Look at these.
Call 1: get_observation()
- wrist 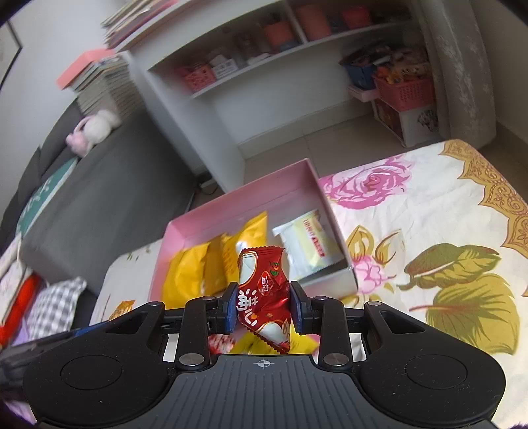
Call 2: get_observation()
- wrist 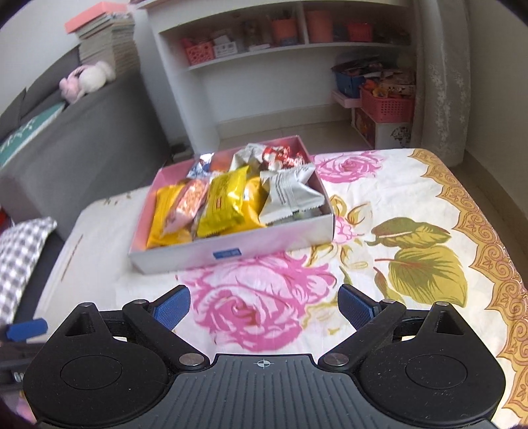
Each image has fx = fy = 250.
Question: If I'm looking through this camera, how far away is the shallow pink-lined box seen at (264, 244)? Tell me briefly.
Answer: Looks like 10.7 in.

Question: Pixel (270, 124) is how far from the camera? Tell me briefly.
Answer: It's about 46.3 in away.

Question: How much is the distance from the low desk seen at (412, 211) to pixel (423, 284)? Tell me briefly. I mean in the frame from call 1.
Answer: Looks like 3.7 in.

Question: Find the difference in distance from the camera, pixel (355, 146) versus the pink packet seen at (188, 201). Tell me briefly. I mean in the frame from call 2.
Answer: By about 27.4 in.

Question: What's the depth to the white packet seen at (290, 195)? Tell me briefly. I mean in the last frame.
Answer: Close to 10.7 in.

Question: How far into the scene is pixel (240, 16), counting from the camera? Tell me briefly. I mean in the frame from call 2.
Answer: Roughly 29.6 in from the viewpoint.

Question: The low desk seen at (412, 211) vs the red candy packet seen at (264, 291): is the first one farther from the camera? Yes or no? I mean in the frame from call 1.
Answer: Yes.

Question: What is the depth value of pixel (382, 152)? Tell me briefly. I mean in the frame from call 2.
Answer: Close to 15.6 in.

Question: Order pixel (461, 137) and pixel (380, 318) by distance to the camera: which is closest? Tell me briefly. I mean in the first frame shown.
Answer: Should be pixel (380, 318).

